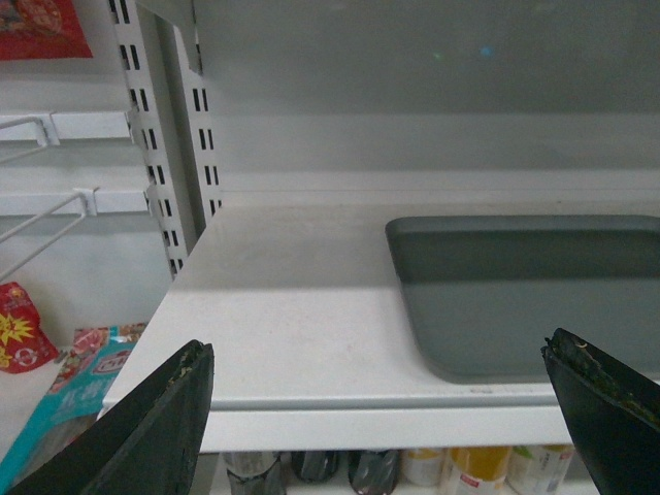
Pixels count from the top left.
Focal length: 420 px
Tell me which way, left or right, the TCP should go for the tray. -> To center on the tray, the arm must translate right.
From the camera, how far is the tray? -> Measured from the camera, the tray is 37.2 centimetres away.
